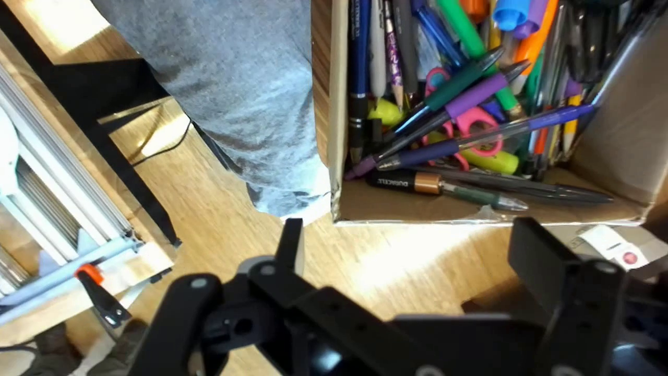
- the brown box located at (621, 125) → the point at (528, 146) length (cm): 5.6
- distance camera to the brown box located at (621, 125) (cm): 25.4
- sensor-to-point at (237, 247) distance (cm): 149.2
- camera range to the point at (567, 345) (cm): 7.6
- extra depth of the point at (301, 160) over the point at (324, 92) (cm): 53.7
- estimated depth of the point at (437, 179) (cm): 26.5
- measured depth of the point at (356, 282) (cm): 153.6
